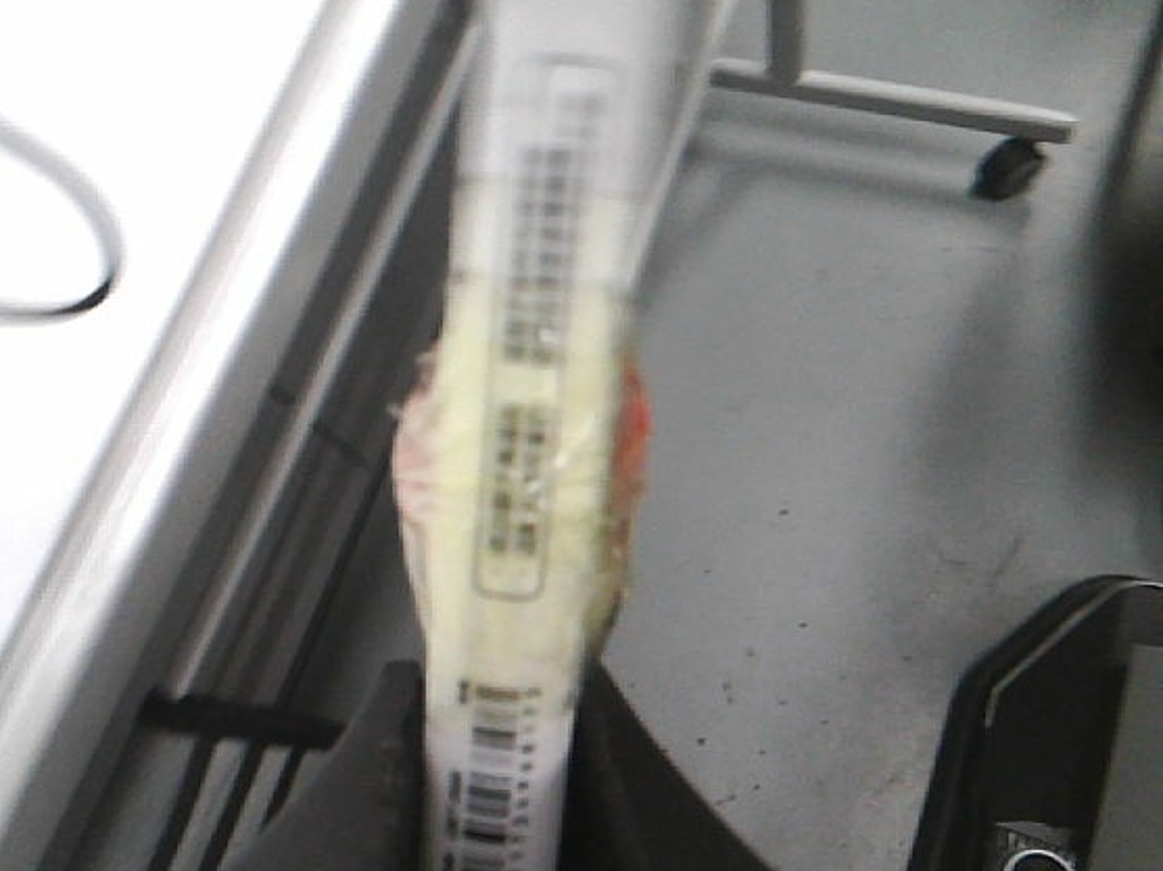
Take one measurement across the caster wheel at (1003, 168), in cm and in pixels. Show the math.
Real span ≈ 5.6 cm
Edge pixels: (988, 153), (1027, 191)
Span in pixels = √((1027 - 988)² + (191 - 153)²) = 54 px
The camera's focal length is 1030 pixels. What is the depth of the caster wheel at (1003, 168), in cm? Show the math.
Distance from the camera = focal length × real span / span in pixels = 1030 × 5.6 / 54 = 106.8 cm
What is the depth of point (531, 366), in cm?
8.9
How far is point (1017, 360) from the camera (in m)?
1.026
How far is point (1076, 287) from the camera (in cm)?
103.6
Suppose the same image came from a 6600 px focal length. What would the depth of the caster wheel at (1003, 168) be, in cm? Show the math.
Distance from the camera = focal length × real span / span in pixels = 6600 × 5.6 / 54 = 684.4 cm
